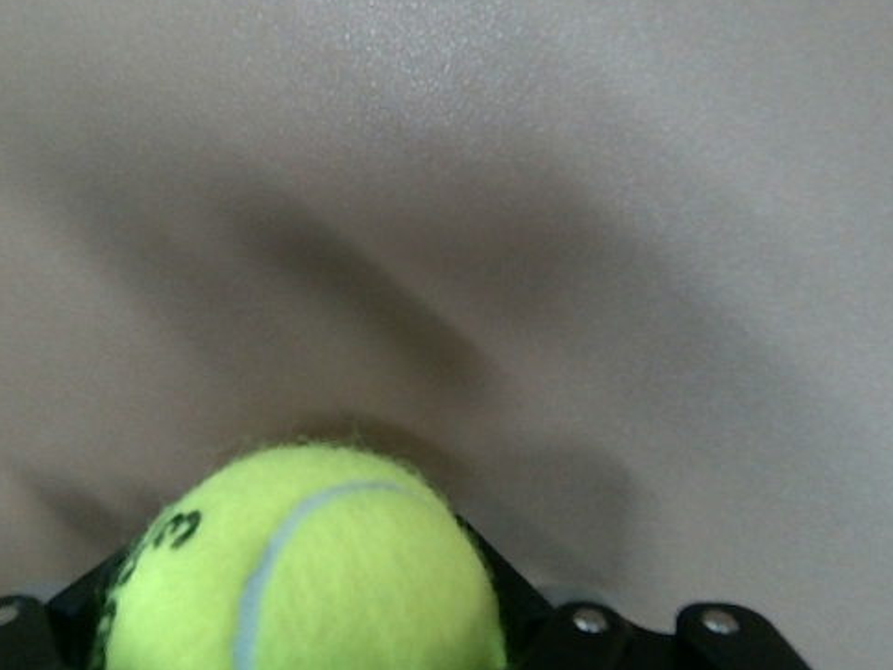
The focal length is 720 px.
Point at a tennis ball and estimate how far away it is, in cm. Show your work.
Location: (311, 582)
Opposite edges: (115, 580), (489, 580)
Size in pixels = 489 - 115 = 374 px
Physical size: about 5.6 cm
Depth = focal length * physical size / size in pixels = 720 * 5.6 / 374 = 10.8 cm
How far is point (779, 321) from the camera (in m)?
0.135
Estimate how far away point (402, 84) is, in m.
0.133
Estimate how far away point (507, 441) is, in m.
0.144
